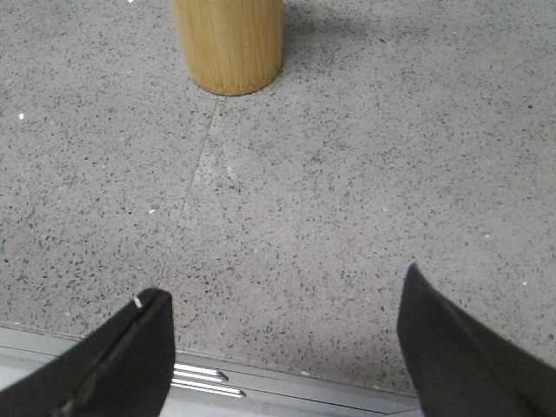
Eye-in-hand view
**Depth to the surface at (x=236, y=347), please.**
24.7 centimetres

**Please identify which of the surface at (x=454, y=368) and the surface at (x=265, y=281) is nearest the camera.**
the surface at (x=454, y=368)

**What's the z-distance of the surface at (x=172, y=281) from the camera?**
26.7 centimetres

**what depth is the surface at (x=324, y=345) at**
24.6 centimetres

